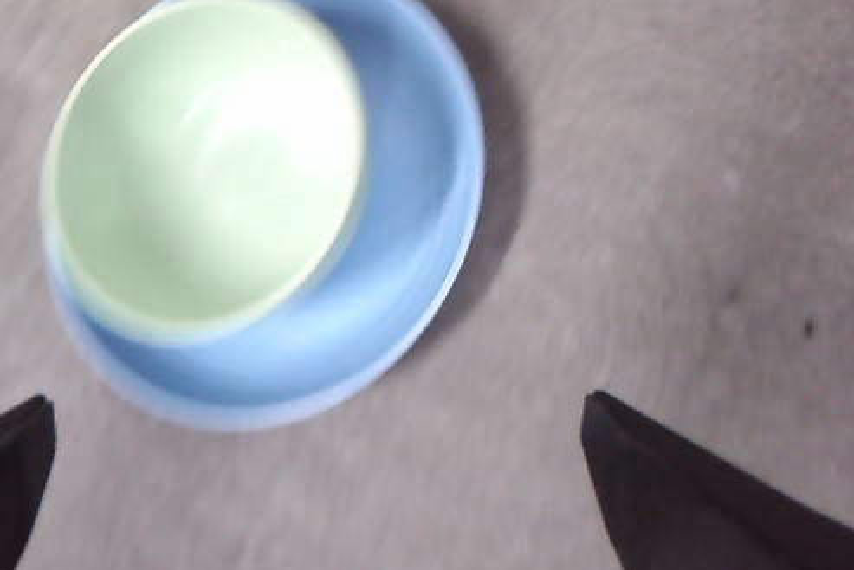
**Question:** Does a rightward nudge carry the blue plate near (x=279, y=371) toward the centre or away from the centre of the image?
**Answer:** toward the centre

**Question:** Does a leftward nudge carry the green bowl near (x=207, y=148) toward the centre or away from the centre of the image?
**Answer:** away from the centre

